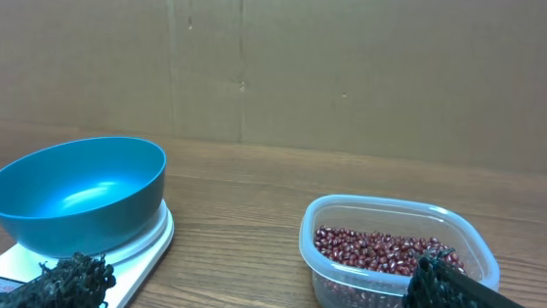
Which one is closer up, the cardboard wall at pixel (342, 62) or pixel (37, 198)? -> pixel (37, 198)
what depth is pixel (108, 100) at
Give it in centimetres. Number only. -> 66.4
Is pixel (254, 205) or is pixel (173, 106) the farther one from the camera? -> pixel (173, 106)
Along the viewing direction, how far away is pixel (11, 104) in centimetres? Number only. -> 71.2
